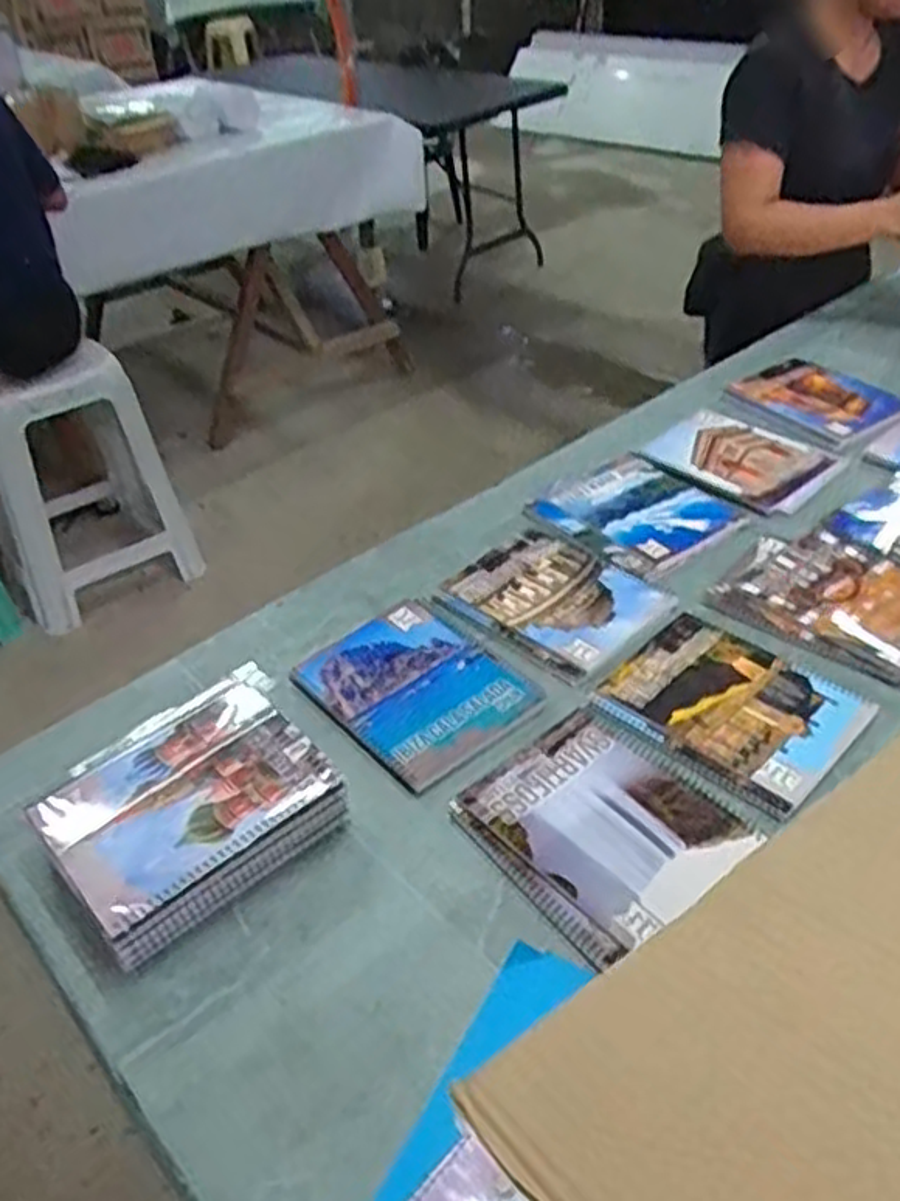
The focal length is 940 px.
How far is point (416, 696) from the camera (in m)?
0.864
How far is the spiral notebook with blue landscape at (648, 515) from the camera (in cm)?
108.0
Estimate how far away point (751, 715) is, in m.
0.825
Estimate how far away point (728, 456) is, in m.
1.165
